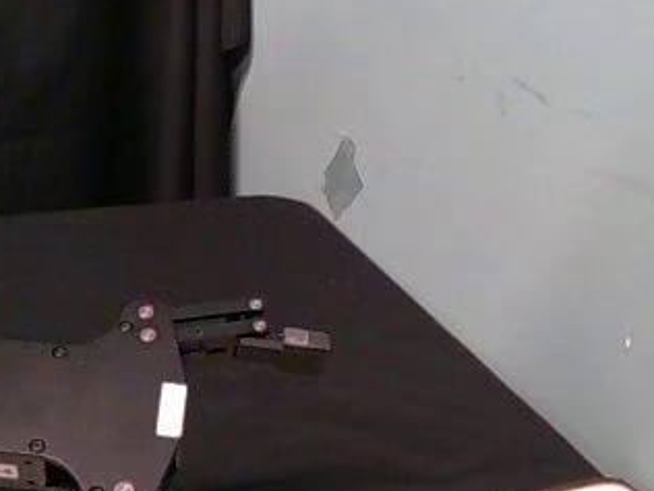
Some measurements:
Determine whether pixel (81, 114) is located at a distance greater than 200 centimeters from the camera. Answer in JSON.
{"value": false}
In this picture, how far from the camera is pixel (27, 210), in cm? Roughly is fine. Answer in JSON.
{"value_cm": 85}
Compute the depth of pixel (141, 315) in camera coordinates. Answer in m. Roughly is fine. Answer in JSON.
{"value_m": 0.29}
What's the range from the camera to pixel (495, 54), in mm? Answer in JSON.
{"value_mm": 529}
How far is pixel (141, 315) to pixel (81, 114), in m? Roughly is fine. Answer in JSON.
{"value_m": 0.61}
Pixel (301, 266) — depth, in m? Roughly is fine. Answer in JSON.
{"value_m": 0.65}
